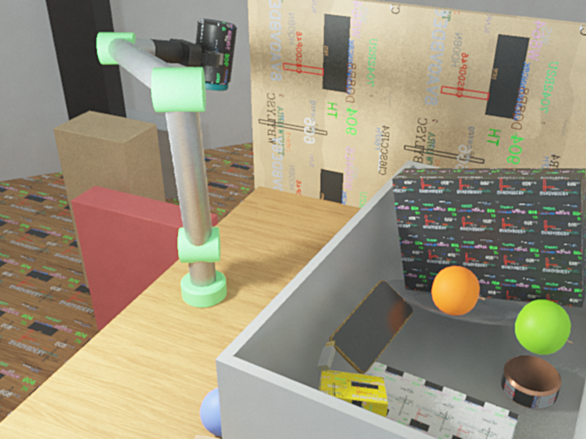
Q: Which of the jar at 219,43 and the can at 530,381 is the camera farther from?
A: My answer is the jar.
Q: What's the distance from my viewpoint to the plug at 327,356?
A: Somewhere near 796mm.
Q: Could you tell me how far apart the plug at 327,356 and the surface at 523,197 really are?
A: The distance is about 364mm.
